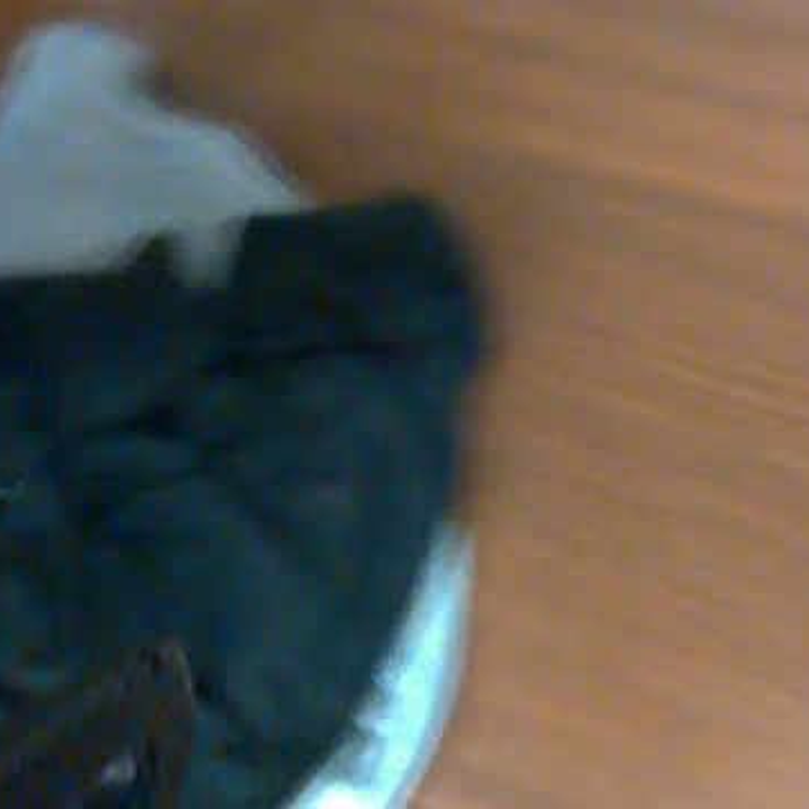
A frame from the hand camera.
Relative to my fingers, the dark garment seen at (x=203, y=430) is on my left.
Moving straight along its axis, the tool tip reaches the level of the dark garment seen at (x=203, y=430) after 0.153 m.
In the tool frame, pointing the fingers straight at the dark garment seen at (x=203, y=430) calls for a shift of 0.109 m to the left and 0.047 m down.
